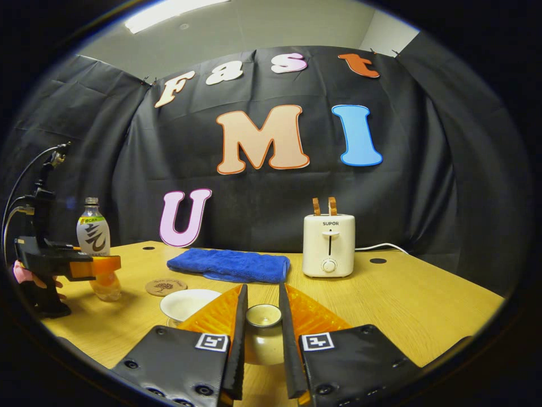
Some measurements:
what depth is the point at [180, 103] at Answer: ~0.877 metres
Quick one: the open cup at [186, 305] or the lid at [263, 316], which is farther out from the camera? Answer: The open cup
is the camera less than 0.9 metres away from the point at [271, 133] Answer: Yes
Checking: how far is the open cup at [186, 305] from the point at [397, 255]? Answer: ~0.675 metres
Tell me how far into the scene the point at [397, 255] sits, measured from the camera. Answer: ~0.525 metres
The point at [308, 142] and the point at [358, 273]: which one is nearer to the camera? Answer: The point at [358, 273]
